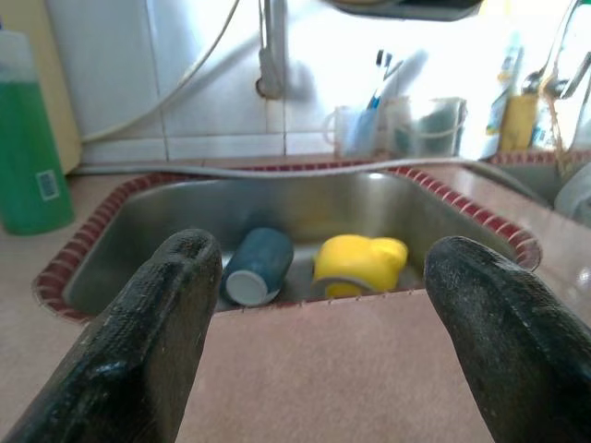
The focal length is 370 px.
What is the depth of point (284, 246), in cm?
51.7
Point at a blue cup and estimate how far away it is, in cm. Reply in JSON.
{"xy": [253, 277], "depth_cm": 46.5}
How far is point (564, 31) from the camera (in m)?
0.587
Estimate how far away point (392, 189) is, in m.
0.550
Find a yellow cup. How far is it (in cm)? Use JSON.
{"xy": [374, 262], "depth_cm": 43.0}
